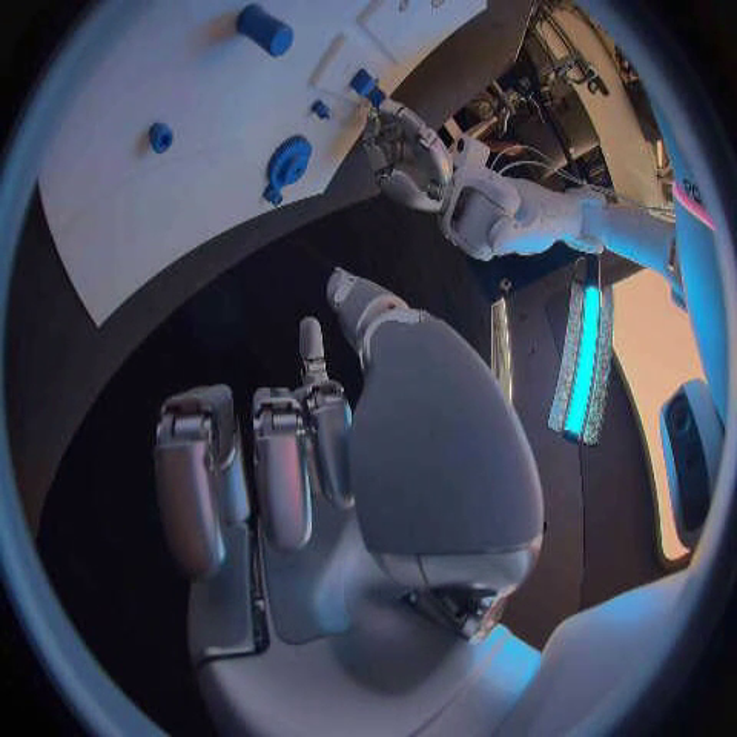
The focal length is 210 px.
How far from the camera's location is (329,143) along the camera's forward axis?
22.6 centimetres

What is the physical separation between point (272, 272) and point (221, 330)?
13.5 cm

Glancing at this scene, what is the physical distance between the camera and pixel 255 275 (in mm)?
333

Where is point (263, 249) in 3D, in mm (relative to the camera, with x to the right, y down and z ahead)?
(-194, -181, 344)

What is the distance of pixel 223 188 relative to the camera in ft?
0.486

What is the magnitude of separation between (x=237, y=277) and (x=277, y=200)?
146 mm

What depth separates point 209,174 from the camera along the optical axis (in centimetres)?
12.1

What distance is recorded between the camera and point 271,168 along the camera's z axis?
0.177 m

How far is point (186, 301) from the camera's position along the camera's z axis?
23.8 centimetres

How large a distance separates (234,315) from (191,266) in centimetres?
10.3

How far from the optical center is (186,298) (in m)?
0.235

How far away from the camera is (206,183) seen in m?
0.126

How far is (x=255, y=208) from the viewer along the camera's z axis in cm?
22.0

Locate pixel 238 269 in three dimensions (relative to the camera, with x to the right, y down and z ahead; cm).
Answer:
(-22.0, -13.7, 30.6)

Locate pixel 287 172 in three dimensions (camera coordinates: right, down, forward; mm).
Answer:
(-90, -183, 191)
